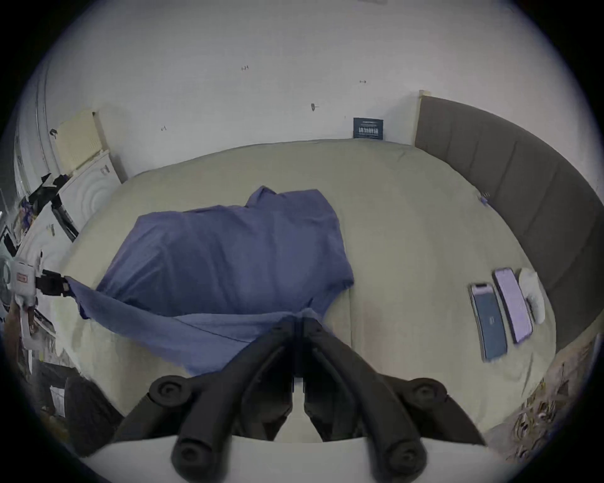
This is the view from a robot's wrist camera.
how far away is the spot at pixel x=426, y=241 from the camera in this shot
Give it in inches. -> Looks like 11.8 inches.
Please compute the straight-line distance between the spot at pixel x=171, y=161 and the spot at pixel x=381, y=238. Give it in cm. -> Roughly 135.3 centimeters in a straight line.
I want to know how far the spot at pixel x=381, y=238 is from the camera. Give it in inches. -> Somewhere near 12.6 inches.
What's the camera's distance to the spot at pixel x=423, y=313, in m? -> 0.213 meters.
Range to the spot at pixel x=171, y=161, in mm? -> It's 947 millimeters away.
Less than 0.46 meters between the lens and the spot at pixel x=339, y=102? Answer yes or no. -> No.
